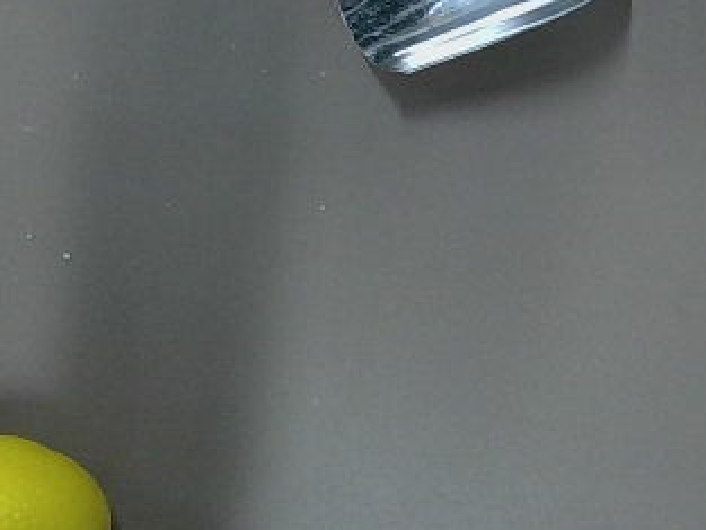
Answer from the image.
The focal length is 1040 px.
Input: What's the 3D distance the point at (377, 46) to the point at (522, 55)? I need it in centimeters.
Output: 6.9 centimeters
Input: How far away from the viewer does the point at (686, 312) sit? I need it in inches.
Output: 18.4 inches
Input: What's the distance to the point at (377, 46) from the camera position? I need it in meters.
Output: 0.467 meters
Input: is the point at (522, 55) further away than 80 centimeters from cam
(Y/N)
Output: N
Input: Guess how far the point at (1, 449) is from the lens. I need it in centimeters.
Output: 45.2 centimeters
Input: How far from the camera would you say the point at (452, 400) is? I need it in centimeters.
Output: 47.6 centimeters
